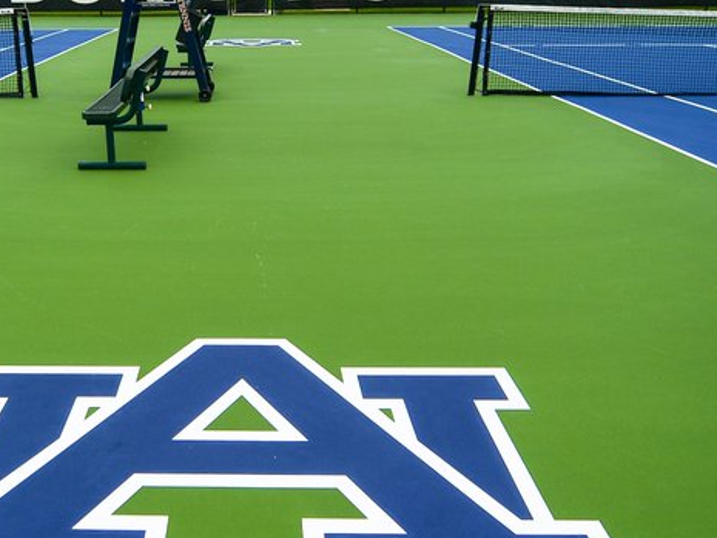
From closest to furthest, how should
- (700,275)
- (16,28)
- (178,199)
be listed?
(700,275), (178,199), (16,28)

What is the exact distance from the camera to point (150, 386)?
4511 millimetres

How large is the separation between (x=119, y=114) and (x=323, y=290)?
446 centimetres

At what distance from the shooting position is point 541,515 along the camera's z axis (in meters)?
3.74

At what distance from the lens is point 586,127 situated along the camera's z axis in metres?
11.5

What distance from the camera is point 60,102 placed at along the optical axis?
40.6ft

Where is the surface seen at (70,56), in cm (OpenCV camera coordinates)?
(-671, -493, 1786)

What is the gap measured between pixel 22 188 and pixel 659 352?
6.12 meters

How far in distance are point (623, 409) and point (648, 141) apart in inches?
276

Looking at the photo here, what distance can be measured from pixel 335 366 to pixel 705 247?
391cm

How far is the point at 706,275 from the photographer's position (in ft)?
21.8

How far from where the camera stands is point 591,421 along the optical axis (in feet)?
14.8

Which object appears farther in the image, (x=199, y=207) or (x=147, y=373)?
(x=199, y=207)

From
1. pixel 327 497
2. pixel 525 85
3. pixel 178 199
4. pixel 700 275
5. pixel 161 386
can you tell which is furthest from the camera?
pixel 525 85

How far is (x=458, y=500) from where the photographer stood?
3.78 metres

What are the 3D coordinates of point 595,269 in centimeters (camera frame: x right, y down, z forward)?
(180, -1, 664)

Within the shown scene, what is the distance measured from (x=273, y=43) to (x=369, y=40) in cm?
256

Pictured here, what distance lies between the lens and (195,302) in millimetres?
5592

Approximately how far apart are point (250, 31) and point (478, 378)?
20851 millimetres

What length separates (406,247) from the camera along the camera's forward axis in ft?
22.5

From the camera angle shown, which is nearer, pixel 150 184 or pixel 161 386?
pixel 161 386

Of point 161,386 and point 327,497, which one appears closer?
point 327,497

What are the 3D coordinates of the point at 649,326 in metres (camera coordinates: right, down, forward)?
(1.88, 0.37, 5.69)
